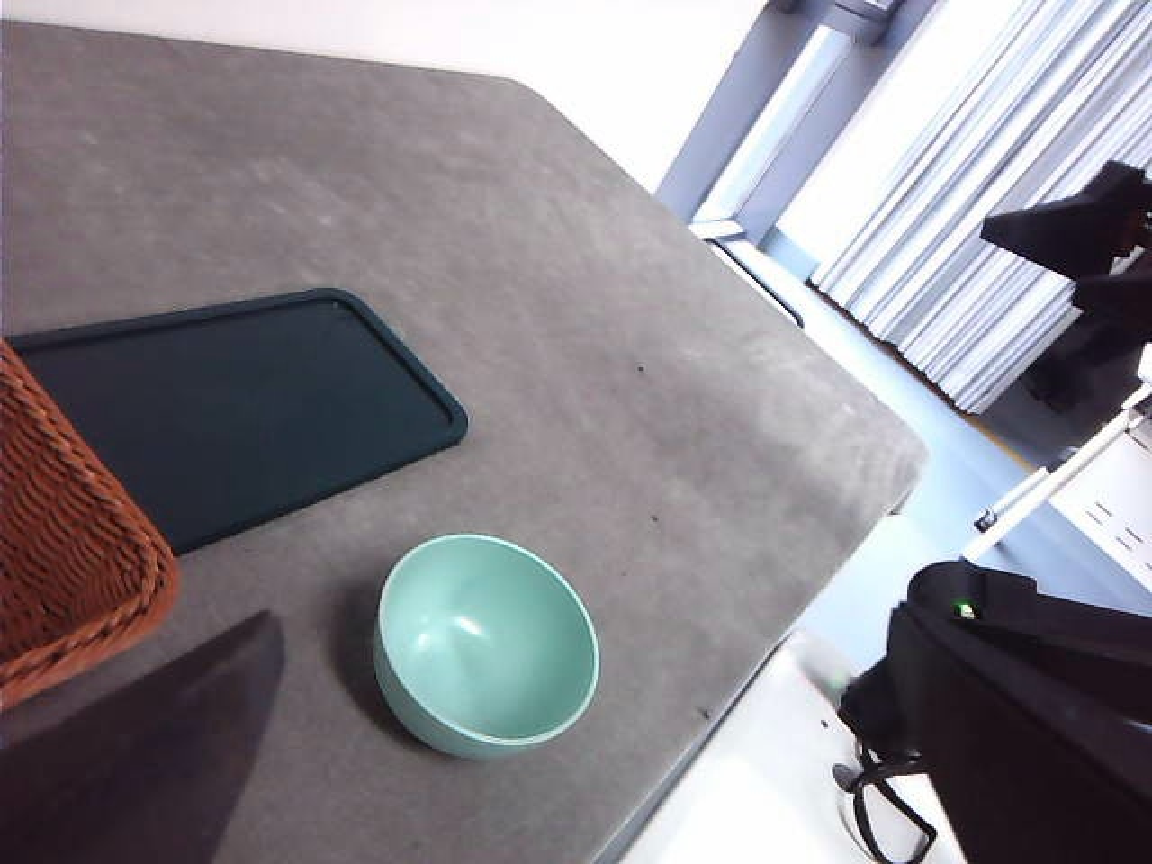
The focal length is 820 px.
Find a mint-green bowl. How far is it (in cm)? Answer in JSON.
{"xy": [488, 645], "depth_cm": 46.5}
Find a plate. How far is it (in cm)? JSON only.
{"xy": [233, 416], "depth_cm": 49.6}
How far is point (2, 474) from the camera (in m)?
0.367
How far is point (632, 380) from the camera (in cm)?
76.5
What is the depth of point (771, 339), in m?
0.996
